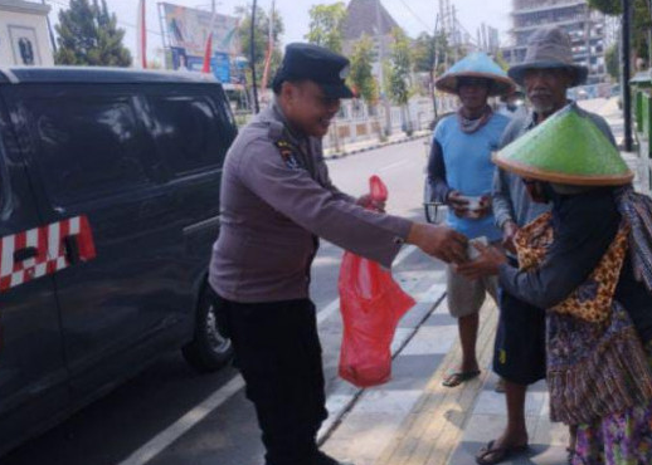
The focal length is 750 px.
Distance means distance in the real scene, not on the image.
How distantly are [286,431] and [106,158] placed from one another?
1832mm

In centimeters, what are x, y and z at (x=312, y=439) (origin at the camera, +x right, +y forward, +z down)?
(-5, 305, 84)

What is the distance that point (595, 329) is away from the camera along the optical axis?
7.15ft

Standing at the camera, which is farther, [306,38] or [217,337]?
[306,38]

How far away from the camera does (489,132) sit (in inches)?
153

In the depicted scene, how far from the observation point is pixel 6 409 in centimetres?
314

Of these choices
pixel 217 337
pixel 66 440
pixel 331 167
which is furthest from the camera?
pixel 331 167

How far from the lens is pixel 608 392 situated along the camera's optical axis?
215cm

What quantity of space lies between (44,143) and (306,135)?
143 cm

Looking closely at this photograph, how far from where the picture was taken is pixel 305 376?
2.96 meters

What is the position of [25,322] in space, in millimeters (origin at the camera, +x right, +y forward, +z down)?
(-1270, 3223, 381)

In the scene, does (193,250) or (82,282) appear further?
(193,250)

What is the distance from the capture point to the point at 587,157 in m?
2.08

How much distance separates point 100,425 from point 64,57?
1690 inches

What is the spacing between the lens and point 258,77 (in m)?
52.6

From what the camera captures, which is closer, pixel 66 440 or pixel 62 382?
pixel 62 382

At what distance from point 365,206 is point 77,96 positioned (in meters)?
1.66

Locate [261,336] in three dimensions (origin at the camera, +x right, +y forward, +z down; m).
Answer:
(-0.24, 2.83, 0.39)

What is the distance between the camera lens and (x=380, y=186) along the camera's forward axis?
3184 mm

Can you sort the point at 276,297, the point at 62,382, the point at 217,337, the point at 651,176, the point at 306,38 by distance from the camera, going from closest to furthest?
the point at 276,297, the point at 62,382, the point at 217,337, the point at 651,176, the point at 306,38

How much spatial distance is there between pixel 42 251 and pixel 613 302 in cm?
241

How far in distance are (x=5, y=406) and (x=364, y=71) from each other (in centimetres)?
3833

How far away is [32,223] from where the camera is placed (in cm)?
333
